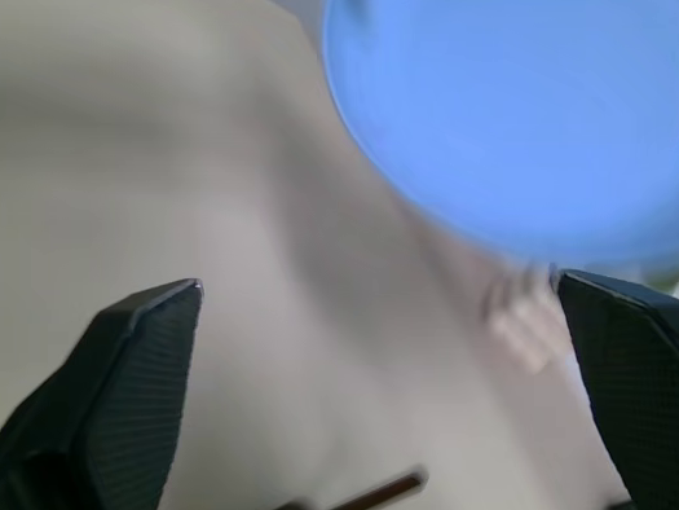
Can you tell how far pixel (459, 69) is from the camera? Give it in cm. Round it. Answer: I'd estimate 23 cm.
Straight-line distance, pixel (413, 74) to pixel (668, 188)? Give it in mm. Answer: It's about 114 mm.
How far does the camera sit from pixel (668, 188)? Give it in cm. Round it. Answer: It's roughly 20 cm from the lens.
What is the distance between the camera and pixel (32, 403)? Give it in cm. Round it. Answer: 6 cm, roughly.
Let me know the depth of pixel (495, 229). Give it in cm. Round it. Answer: The camera is 19 cm from pixel (495, 229).
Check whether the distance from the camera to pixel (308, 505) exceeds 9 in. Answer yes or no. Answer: Yes
